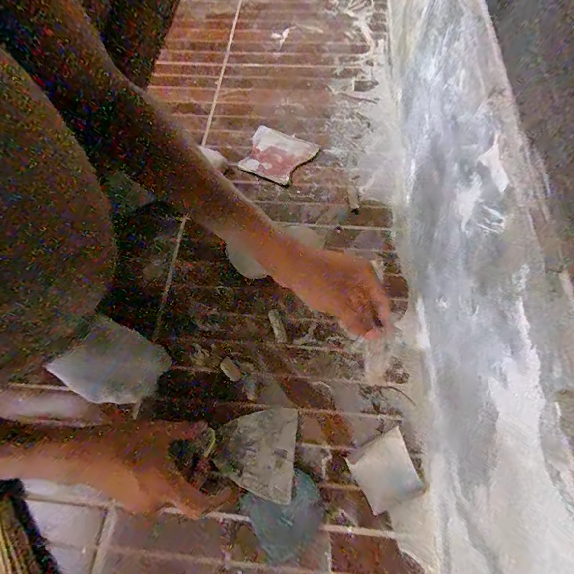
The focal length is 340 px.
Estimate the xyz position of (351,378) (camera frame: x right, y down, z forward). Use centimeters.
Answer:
(8.2, 11.6, 43.1)

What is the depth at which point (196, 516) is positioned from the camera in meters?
0.376

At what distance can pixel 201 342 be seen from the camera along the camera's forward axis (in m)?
0.454

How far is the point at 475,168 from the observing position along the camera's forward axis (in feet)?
1.017

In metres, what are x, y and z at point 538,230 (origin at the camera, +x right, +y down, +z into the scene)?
(0.165, -0.037, 0.224)

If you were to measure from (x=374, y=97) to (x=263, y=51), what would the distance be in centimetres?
27.9

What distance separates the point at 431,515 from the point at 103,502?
0.359 metres

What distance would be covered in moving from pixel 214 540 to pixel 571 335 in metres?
0.386

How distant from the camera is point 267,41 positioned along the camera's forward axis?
738 millimetres

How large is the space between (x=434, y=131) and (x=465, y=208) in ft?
0.502

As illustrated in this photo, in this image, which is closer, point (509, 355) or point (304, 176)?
point (509, 355)

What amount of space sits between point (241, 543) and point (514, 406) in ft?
1.014

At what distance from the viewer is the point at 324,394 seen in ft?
1.398

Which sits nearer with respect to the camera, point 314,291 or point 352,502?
point 352,502

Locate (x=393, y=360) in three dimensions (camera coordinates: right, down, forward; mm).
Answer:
(137, 95, 438)

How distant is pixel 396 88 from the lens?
65.7cm

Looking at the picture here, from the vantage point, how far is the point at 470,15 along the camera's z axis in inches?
13.56

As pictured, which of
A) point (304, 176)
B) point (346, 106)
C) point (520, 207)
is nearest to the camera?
point (520, 207)

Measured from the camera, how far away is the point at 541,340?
0.215 meters

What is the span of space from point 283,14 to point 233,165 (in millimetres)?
485

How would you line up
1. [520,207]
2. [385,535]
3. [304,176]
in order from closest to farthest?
[520,207], [385,535], [304,176]

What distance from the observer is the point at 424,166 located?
1.494ft

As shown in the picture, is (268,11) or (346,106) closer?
(346,106)
